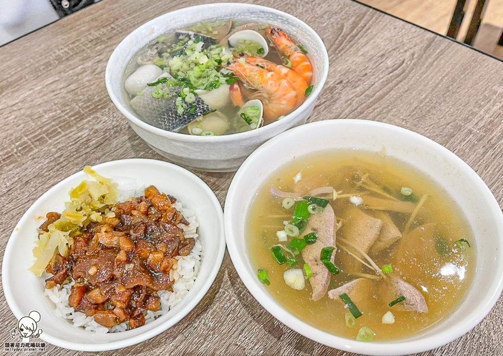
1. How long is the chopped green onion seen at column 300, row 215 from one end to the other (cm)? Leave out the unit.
1.8
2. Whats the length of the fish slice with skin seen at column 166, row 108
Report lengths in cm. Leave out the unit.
5.6
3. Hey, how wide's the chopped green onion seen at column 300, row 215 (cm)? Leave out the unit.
0.9
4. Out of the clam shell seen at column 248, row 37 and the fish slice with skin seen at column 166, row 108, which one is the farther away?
clam shell
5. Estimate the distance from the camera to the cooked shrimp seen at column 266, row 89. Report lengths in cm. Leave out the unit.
32.0
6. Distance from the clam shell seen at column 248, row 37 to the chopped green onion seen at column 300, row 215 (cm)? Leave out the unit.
15.8
